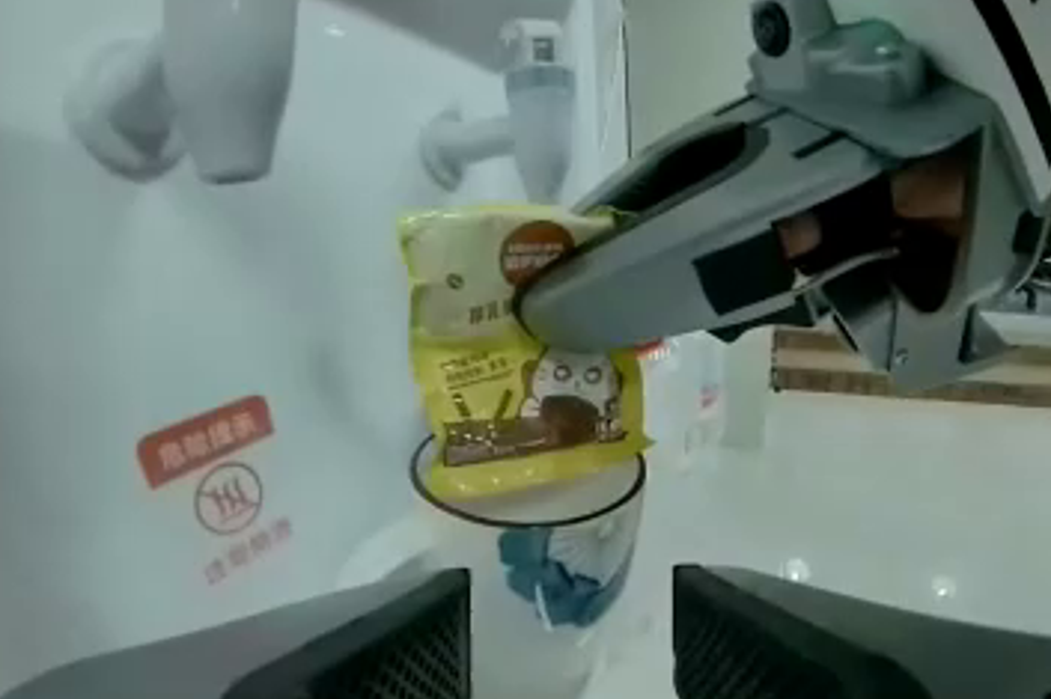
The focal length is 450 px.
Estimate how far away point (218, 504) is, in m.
0.104
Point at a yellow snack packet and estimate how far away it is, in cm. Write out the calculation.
Position in the image: (519, 414)
Opposite edges: (505, 205), (540, 482)
Apparent size = √((540 − 505)² + (482 − 205)²) = 279 px
Physical size ≈ 9.5 cm
Depth = focal length × physical size ÷ apparent size = 450 × 9.5 ÷ 279 = 15.3 cm
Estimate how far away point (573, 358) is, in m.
0.160
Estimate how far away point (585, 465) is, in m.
0.161
